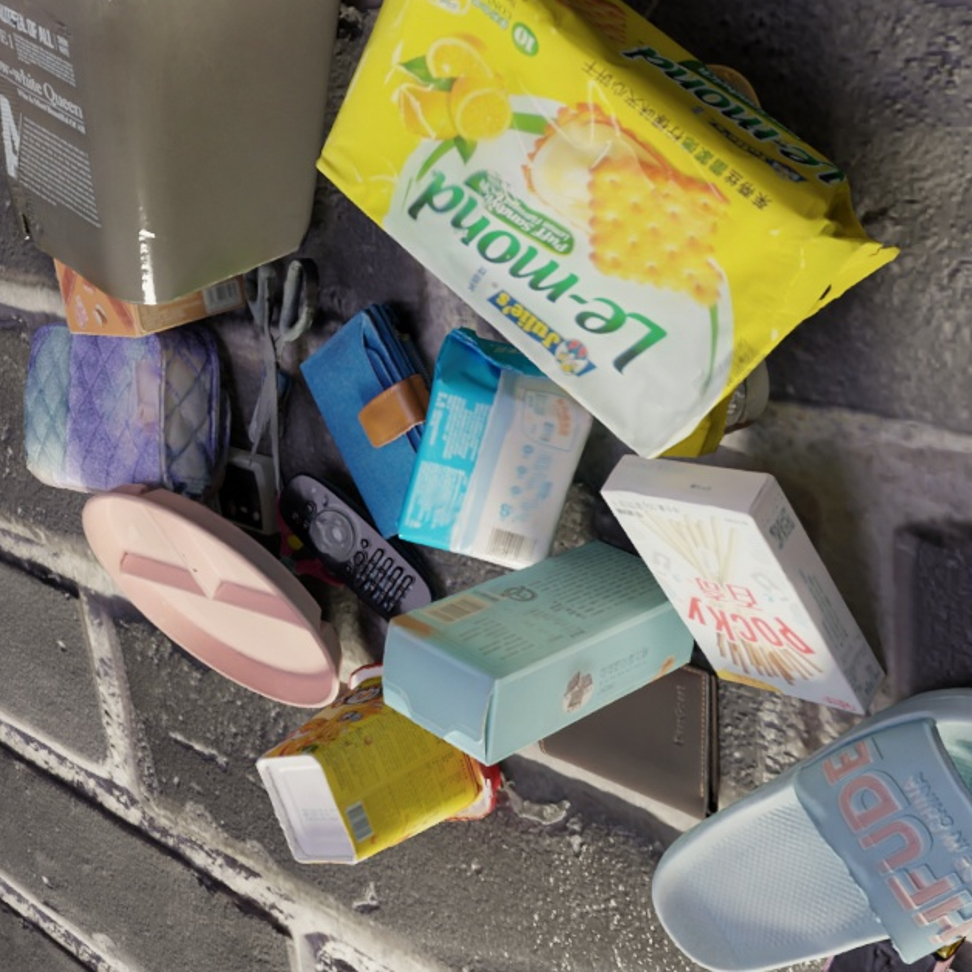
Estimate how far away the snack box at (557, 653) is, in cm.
74.3
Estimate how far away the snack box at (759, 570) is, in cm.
68.3
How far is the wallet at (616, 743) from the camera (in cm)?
83.0
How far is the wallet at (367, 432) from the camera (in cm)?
89.9
